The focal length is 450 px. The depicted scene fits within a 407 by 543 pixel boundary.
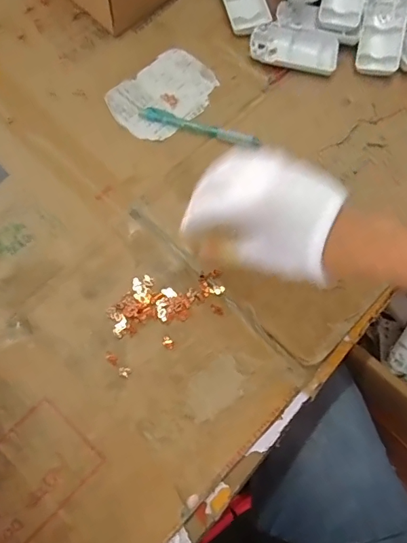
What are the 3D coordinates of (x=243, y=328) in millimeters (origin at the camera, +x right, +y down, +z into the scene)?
(37, 54, 421)

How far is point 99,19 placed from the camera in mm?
517

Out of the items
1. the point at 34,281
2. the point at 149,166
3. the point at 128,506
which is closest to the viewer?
the point at 128,506

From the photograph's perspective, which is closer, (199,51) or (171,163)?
(171,163)

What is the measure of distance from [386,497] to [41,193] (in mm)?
484

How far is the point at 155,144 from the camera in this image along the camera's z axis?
481mm

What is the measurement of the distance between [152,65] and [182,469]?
41.8cm

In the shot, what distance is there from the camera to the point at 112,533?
1.161 ft

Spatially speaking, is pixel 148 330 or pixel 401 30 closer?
pixel 148 330

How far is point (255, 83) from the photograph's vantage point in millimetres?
512

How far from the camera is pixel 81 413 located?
38.3cm

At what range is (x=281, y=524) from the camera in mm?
519

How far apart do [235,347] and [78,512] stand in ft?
0.637

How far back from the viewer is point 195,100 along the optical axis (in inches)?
19.82

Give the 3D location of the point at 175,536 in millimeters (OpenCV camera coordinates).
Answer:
(-24, 221, 361)

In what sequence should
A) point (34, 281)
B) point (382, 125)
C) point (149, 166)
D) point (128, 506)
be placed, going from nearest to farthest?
point (128, 506), point (34, 281), point (149, 166), point (382, 125)

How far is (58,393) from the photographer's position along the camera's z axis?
1.268 ft

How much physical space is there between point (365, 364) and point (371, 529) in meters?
0.180

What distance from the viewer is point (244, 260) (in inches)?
14.04

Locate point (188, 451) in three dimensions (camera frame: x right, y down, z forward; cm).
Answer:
(-1.4, 15.7, 38.1)

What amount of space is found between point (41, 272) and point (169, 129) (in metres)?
0.198

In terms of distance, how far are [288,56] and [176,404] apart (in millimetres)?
403

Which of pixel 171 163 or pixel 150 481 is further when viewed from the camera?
pixel 171 163
